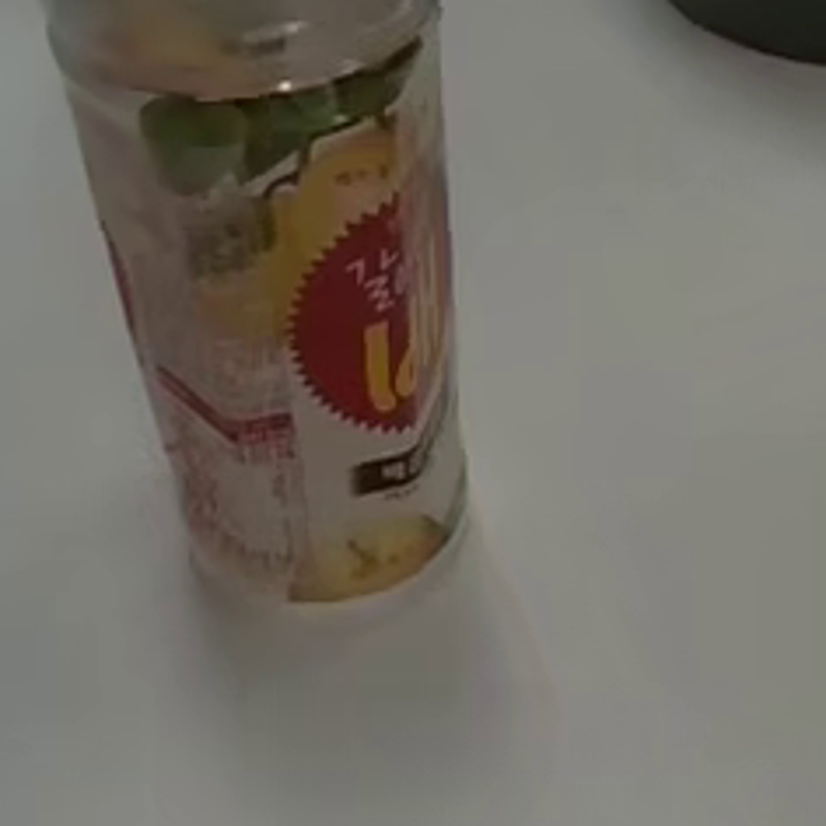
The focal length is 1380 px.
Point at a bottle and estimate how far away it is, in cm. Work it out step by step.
Location: (243, 22)
Edges: (62, 67), (436, 46)
Size in pixels = sqrt((436 - 62)**2 + (67 - 46)**2) = 375 px
Real size ~ 6.1 cm
Depth = focal length * real size / size in pixels = 1380 * 6.1 / 375 = 22.4 cm
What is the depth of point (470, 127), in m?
0.444
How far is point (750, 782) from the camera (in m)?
0.276
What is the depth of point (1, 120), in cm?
45.6
